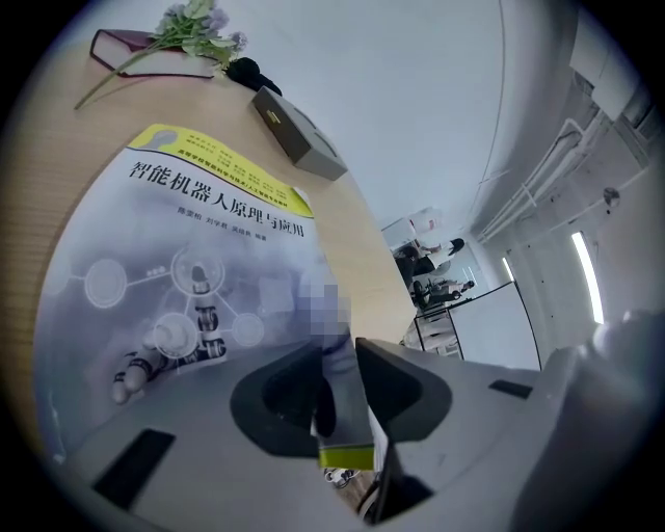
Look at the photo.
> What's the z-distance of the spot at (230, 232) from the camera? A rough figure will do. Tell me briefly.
The spot at (230, 232) sits 0.11 metres from the camera.
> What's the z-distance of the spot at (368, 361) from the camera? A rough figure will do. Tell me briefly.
The spot at (368, 361) sits 0.08 metres from the camera.
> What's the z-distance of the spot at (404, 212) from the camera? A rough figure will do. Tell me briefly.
The spot at (404, 212) sits 2.01 metres from the camera.
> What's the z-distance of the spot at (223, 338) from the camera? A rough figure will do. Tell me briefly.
The spot at (223, 338) sits 0.08 metres from the camera.
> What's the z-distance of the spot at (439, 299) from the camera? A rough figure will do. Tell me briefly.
The spot at (439, 299) sits 2.85 metres from the camera.
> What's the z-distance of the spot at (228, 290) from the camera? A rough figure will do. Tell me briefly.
The spot at (228, 290) sits 0.09 metres from the camera.
